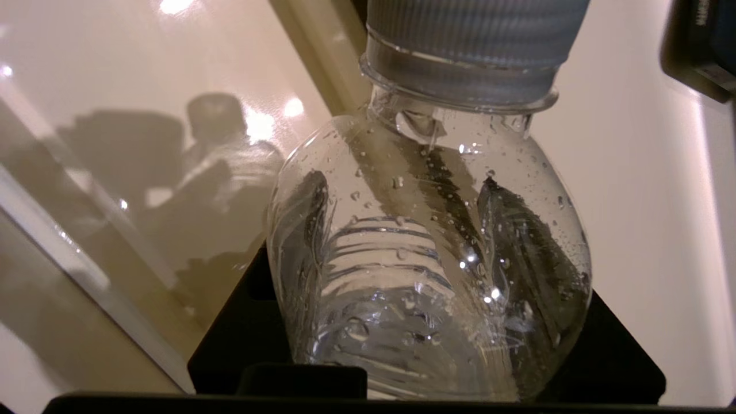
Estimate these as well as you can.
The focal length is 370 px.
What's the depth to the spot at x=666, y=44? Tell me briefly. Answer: About 23.0 centimeters from the camera.
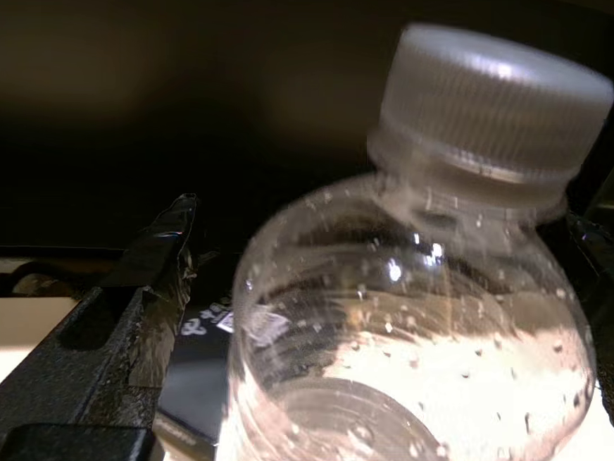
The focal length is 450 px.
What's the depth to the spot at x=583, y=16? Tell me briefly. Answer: About 37.3 centimeters from the camera.
